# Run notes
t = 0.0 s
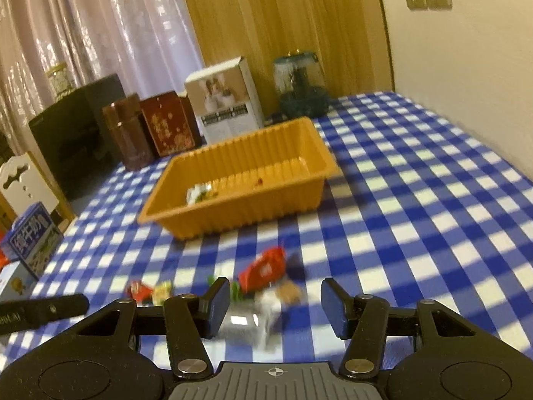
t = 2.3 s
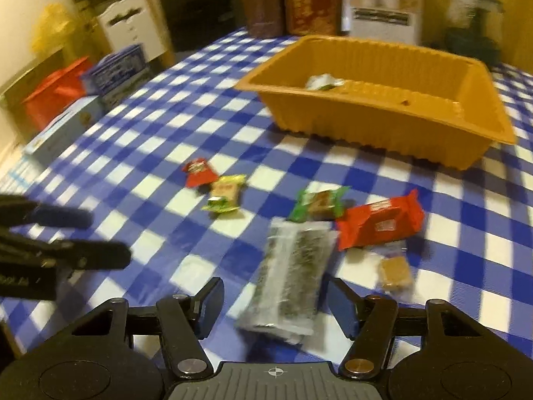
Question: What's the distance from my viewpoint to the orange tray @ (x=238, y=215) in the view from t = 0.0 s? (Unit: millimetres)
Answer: 383 millimeters

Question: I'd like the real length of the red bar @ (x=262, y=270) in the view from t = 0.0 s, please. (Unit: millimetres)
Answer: 55 millimeters

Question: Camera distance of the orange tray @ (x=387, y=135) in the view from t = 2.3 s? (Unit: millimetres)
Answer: 251 millimeters

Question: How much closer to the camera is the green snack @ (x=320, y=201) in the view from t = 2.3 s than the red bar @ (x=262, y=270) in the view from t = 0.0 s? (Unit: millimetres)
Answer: 70 millimeters

